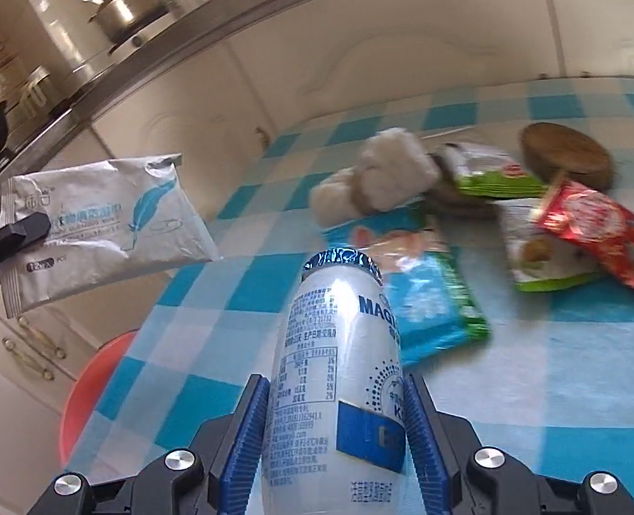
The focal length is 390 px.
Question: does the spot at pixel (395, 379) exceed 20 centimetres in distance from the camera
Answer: No.

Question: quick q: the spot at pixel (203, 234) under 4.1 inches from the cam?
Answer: No.

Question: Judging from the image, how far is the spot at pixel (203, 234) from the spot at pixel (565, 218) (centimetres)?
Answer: 21.0 centimetres.

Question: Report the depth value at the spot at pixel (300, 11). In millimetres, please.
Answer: 407 millimetres.

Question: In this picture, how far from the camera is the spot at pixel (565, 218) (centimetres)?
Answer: 17.5 centimetres.

